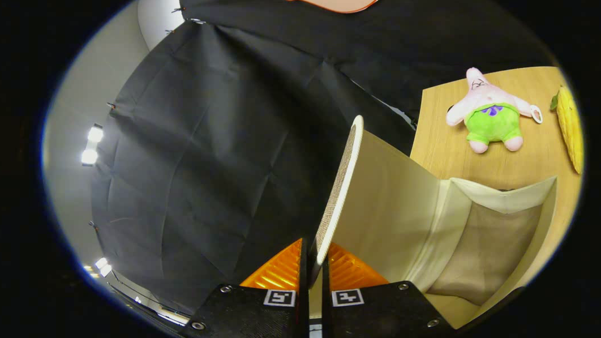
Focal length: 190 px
- Taking 100cm as the threshold, is the surface at column 280, row 189 beyond it from the camera? Reply YES or NO.
- NO.
- How far from the camera would you say the surface at column 318, row 120 is? In centimetres, please.
- 83.2cm.
- From where this photo was taken, how far away is the surface at column 424, row 144? In centimetres, please.
- 46.4cm.
- How far away from the viewer does the surface at column 204, row 75 sit? In centimetres, please.
- 67.9cm.
- What depth does the camera see the surface at column 417, row 266 at? In centimetres, please.
- 18.6cm.
